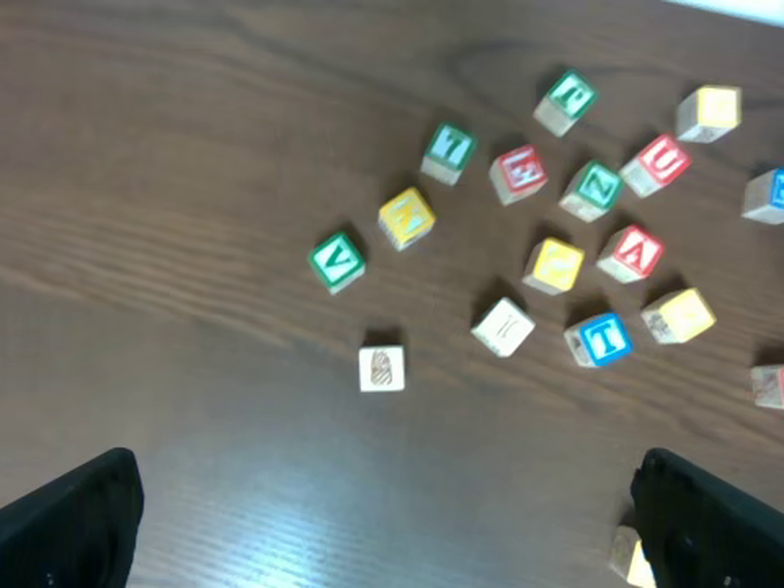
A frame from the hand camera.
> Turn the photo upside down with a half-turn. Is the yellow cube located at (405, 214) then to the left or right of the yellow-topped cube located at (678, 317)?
Right
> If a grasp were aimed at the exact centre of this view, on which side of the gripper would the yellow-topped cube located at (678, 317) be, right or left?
Right
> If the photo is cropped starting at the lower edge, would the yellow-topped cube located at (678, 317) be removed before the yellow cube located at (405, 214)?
Yes
